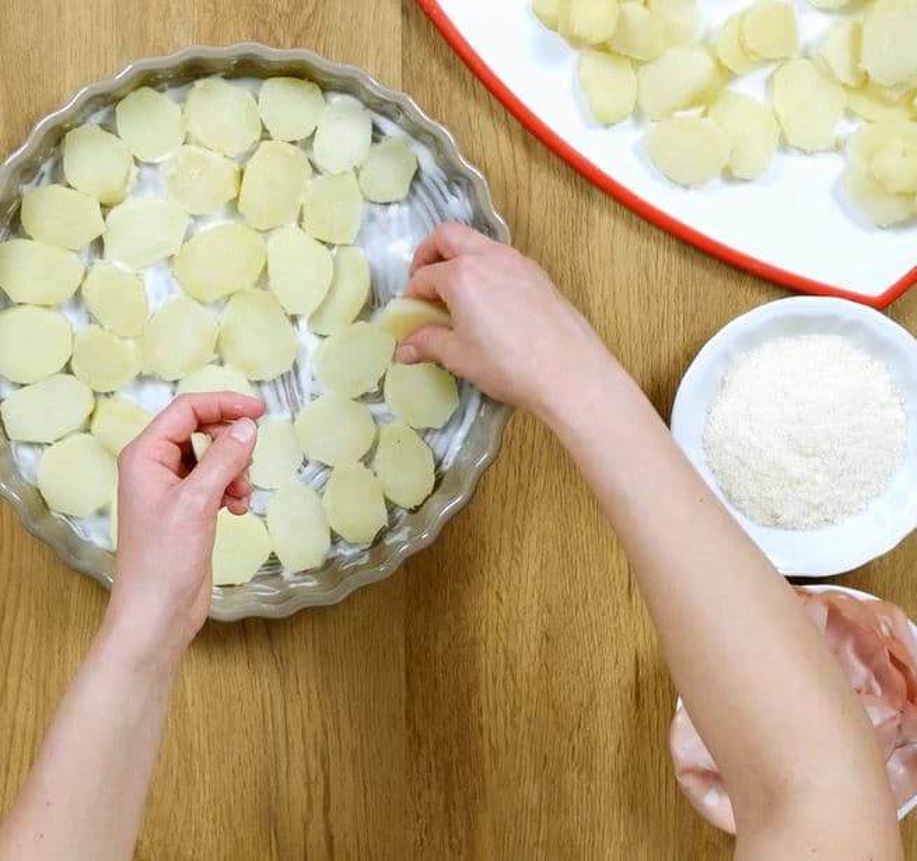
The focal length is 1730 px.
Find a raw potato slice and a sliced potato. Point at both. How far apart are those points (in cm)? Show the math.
Raw potato slice: at (298, 527), depth: about 96.8 cm
Sliced potato: at (220, 262), depth: about 96.0 cm
Gap across the image: about 15.4 cm
Depth gap = 96.8 - 96.0 = 0.8 cm
Distance = sqrt(gap across the image^2 + depth gap^2) = sqrt(15.4^2 + 0.8^2) = 15.4 cm
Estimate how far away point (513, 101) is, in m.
1.00
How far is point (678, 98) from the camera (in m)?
0.99
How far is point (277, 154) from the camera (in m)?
0.96
